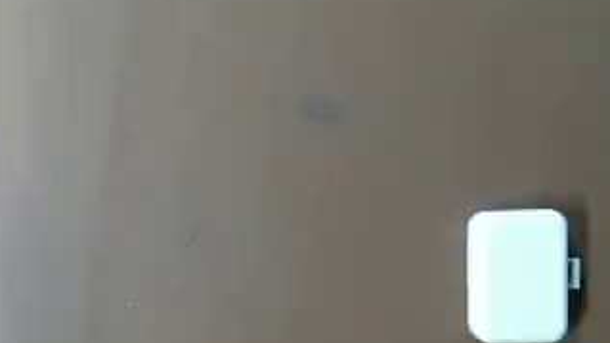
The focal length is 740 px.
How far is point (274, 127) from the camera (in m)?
0.624
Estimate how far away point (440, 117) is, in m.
0.621
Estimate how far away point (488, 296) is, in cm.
59.9
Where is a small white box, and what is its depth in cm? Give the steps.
Location: (521, 261)
Edges: (467, 276), (570, 276)
Size in pixels = 570 - 467 = 103 px
Physical size: about 7.9 cm
Depth = focal length * physical size / size in pixels = 740 * 7.9 / 103 = 56.8 cm
